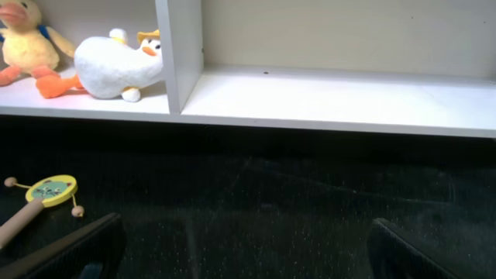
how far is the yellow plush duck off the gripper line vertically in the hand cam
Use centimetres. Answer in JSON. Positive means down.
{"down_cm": -0.8}

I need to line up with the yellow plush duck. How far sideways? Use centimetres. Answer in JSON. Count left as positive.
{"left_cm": 31.5}

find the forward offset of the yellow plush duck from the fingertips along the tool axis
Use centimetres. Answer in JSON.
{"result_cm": 29.7}

